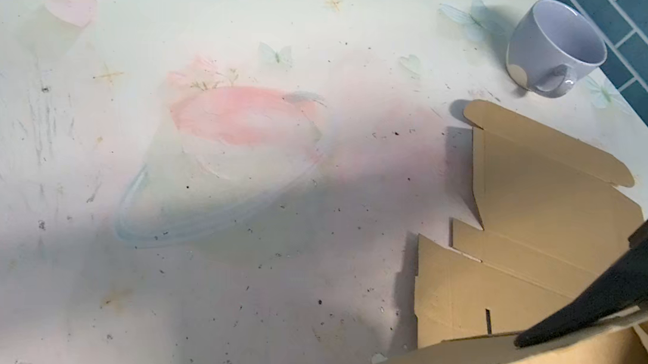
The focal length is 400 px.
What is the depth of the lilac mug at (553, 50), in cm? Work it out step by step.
Physical size ≈ 12.9 cm
Edge pixels: (524, 87), (582, 16)
Size in pixels = sqrt((582 - 524)^2 + (87 - 16)^2) = 92 px
Distance = focal length * physical size / size in pixels = 400 * 12.9 / 92 = 56.1 cm
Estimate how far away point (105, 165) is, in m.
0.374
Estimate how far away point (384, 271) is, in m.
0.401
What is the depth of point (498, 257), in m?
0.445
